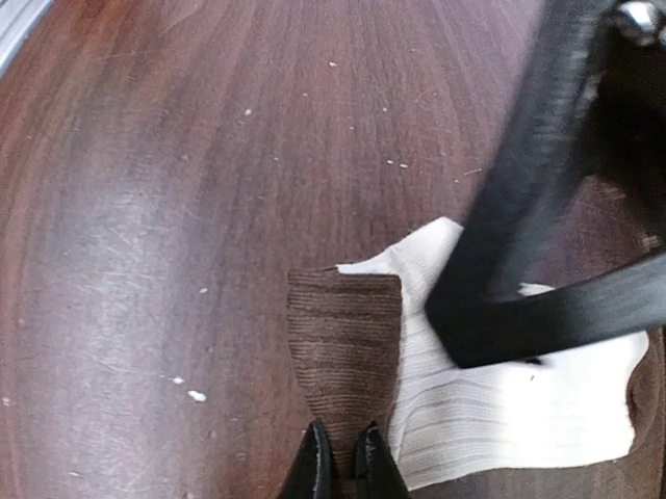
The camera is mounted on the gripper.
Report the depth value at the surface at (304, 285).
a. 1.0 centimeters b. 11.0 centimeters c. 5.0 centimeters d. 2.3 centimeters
b. 11.0 centimeters

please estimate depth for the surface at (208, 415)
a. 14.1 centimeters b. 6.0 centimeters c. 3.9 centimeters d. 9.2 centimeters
d. 9.2 centimeters

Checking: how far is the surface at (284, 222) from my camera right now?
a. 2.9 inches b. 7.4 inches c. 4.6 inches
c. 4.6 inches

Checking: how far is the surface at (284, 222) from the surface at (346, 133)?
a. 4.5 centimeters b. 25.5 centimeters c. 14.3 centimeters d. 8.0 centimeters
a. 4.5 centimeters

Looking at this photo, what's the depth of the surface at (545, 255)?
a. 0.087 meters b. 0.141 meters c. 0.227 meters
b. 0.141 meters

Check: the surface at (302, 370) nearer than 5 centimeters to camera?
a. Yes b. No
b. No

